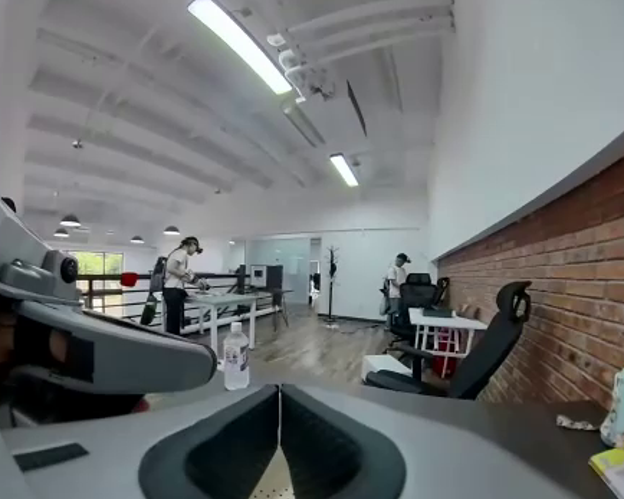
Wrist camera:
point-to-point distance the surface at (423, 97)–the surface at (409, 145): 3.7 ft
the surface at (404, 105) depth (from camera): 8.1 ft
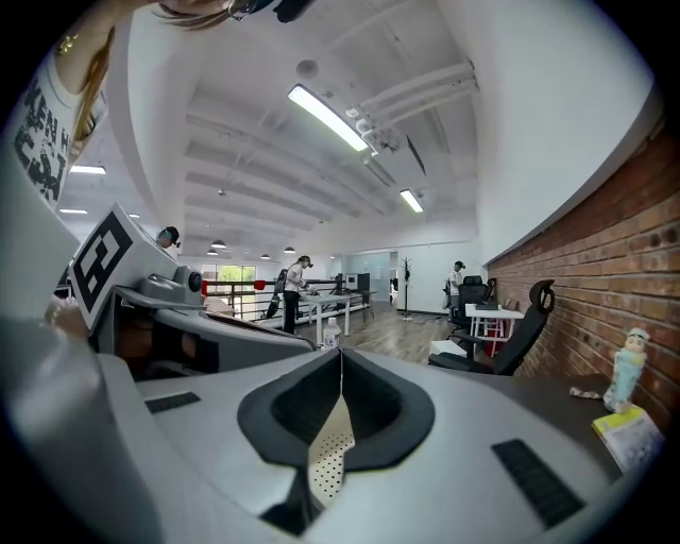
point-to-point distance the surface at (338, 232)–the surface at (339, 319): 12.3 ft
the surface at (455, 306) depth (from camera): 8.1 ft
